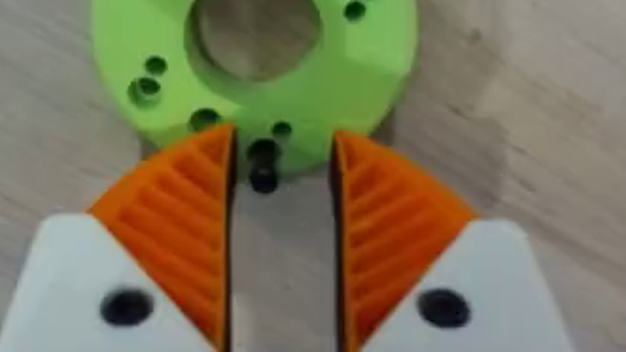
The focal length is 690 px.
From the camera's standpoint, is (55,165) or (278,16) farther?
(55,165)

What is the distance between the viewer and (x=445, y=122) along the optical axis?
0.22 m

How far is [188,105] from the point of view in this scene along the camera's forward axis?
191 mm

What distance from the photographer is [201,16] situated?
19.7cm

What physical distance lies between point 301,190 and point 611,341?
128 mm

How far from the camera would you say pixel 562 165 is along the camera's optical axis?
227 mm

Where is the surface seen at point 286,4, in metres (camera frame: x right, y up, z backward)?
(-0.008, 0.050, -0.197)

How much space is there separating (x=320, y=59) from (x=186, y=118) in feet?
0.14

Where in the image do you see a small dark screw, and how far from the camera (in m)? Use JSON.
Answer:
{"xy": [263, 167], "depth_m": 0.206}

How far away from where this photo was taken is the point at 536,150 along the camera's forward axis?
0.736 ft

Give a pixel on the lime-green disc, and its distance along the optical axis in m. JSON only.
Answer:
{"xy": [256, 2], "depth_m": 0.196}

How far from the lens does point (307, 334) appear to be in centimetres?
25.4

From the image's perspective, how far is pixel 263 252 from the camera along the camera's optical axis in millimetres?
237

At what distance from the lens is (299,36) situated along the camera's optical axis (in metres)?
0.20

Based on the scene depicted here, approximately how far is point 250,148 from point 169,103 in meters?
0.03

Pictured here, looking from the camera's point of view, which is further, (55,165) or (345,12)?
(55,165)

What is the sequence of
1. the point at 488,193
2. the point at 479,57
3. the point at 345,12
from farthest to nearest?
the point at 488,193, the point at 479,57, the point at 345,12

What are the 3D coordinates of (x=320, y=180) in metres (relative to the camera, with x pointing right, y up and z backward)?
(0.002, -0.001, -0.226)
